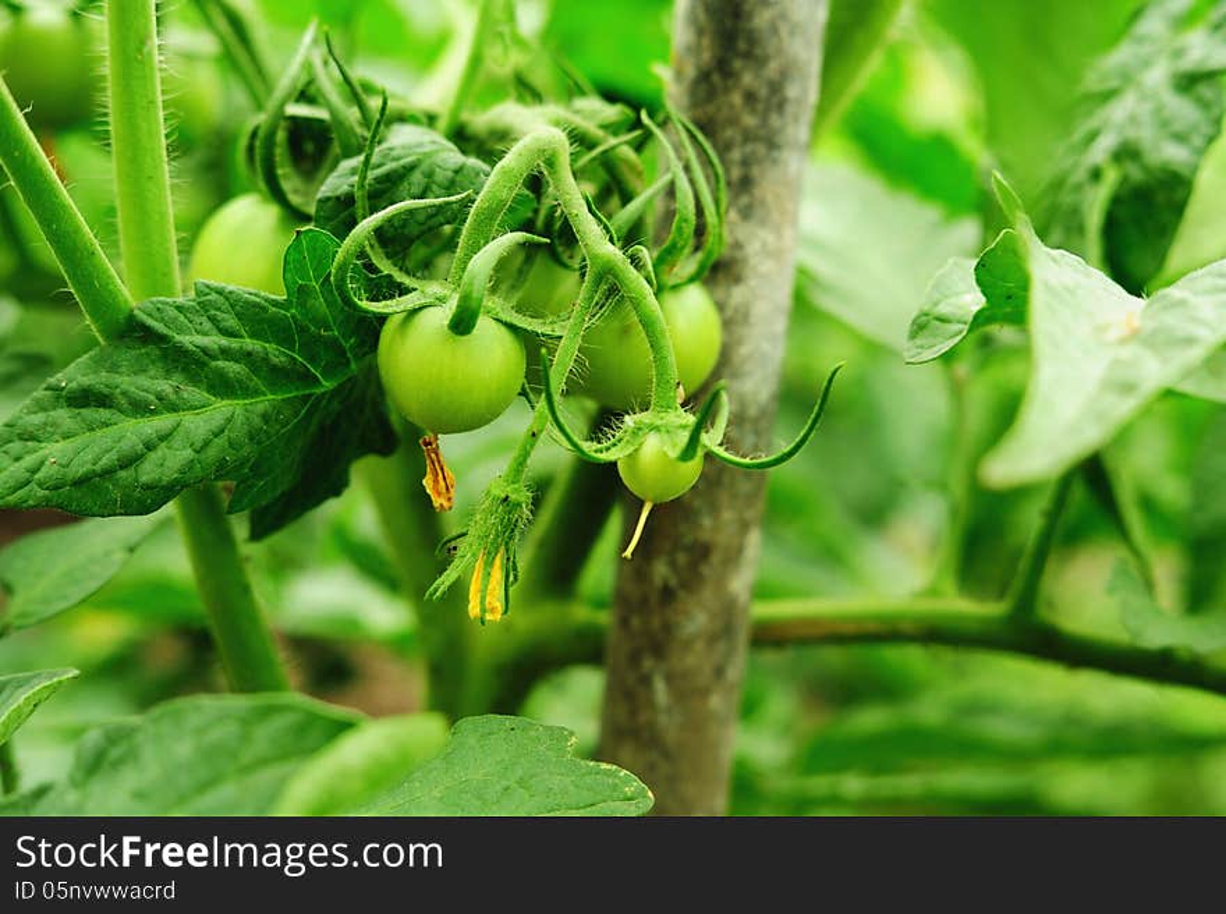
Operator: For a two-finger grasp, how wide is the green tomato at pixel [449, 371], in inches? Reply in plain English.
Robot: The real-world width of the green tomato at pixel [449, 371] is close to 0.8 inches.
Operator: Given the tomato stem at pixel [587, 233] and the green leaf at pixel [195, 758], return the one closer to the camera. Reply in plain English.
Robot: Of the tomato stem at pixel [587, 233] and the green leaf at pixel [195, 758], the camera is closer to the tomato stem.
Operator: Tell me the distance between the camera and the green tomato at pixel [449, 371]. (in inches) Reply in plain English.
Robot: By my estimate, the green tomato at pixel [449, 371] is 10.4 inches from the camera.
